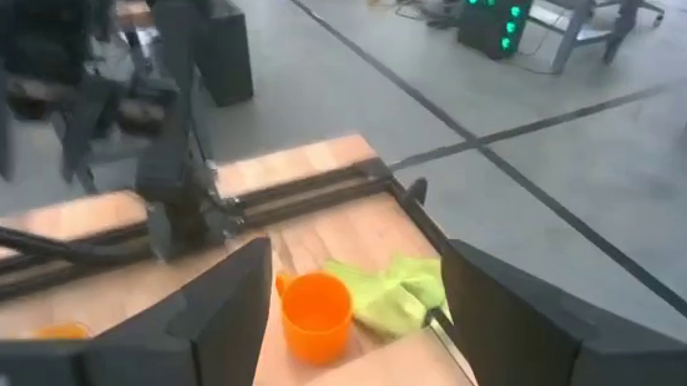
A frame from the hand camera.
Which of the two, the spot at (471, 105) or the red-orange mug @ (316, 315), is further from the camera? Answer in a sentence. Between the spot at (471, 105) and the red-orange mug @ (316, 315), the greater distance from the camera belongs to the spot at (471, 105).
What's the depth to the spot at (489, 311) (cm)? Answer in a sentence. In this image, the depth of the spot at (489, 311) is roughly 9 cm.
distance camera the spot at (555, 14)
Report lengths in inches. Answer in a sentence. The z-distance from the camera to the spot at (555, 14) is 134 in.
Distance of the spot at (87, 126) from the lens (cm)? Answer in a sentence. The spot at (87, 126) lies at roughly 25 cm from the camera.
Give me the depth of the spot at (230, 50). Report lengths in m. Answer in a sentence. The spot at (230, 50) has a depth from the camera of 2.39 m.
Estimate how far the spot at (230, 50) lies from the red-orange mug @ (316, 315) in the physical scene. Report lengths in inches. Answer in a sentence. As the crow flies, the red-orange mug @ (316, 315) to the spot at (230, 50) is 86 in.
